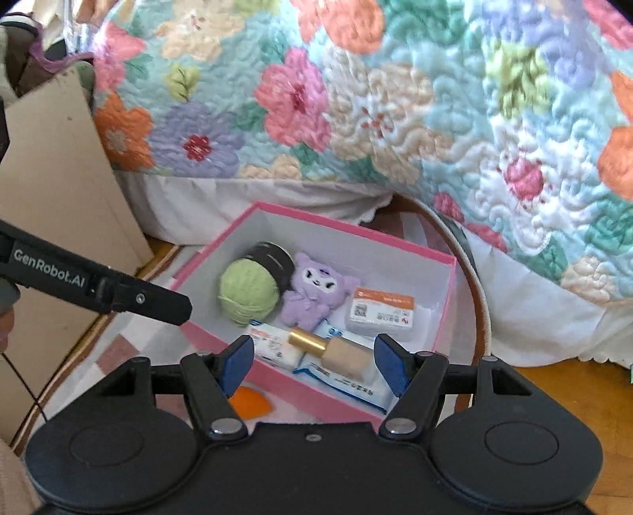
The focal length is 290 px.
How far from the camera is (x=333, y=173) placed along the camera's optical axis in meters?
0.394

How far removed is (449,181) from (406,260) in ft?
0.377

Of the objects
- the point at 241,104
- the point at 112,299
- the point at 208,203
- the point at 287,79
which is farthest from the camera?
the point at 208,203

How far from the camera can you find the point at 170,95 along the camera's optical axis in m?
0.343

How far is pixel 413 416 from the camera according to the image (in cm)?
6.0

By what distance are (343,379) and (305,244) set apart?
0.193m

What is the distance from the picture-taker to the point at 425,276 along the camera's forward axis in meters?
0.346

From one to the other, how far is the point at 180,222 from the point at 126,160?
16.1 centimetres

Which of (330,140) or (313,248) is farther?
(313,248)

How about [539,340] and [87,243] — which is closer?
[539,340]

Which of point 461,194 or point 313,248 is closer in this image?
point 461,194

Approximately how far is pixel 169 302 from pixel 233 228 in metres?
0.240

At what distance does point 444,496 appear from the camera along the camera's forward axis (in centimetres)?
3.6

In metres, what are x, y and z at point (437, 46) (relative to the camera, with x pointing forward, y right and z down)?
(0.171, 0.102, -0.187)

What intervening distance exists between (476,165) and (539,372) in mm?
306

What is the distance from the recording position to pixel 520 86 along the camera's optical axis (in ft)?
0.490

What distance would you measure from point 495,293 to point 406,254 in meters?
0.120

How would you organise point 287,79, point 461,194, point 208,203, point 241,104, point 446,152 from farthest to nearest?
point 208,203 → point 241,104 → point 287,79 → point 461,194 → point 446,152

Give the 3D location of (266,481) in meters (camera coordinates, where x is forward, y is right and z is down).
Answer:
(0.042, -0.008, 0.037)

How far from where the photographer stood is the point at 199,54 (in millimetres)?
321

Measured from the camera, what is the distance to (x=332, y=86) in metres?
0.268

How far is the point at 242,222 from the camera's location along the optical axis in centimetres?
39.2

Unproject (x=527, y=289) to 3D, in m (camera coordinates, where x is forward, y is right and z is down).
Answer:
(0.258, 0.232, 0.016)
